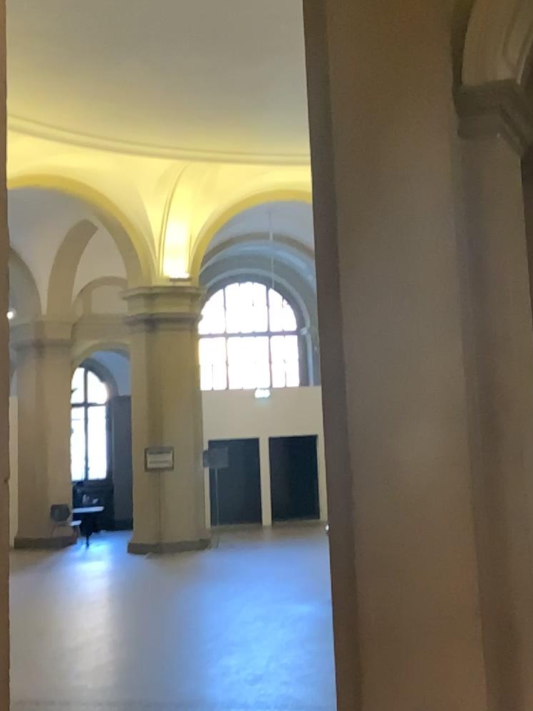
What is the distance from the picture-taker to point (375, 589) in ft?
15.8

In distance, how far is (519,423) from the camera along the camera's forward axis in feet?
15.8

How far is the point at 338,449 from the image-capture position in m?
4.90

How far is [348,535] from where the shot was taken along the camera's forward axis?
487cm

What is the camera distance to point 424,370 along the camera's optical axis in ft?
15.7

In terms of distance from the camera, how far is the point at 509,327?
4.81 m

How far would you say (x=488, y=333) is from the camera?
15.7 ft

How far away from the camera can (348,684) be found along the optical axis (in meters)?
4.81

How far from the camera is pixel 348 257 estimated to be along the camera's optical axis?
16.2 ft

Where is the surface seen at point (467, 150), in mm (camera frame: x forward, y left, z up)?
(4841, -867, 885)
